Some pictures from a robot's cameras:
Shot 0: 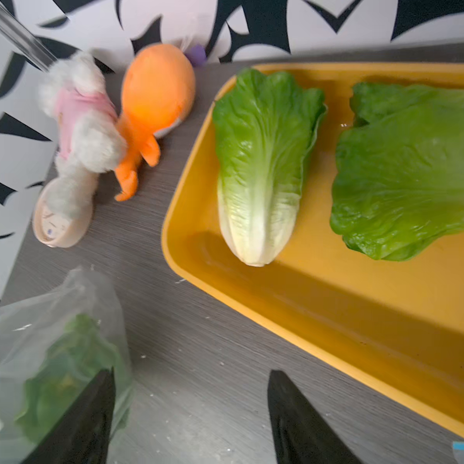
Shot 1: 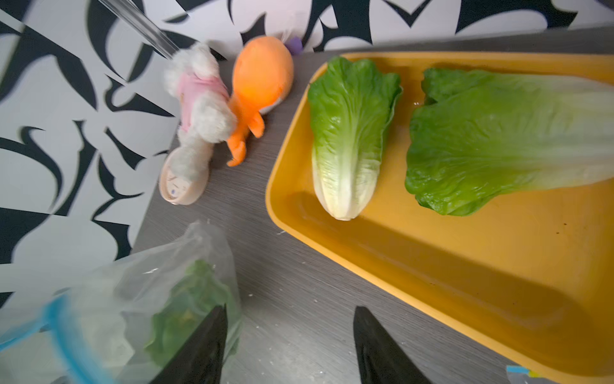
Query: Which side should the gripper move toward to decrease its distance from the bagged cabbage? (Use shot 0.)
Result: right
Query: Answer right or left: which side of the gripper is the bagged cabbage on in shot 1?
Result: right
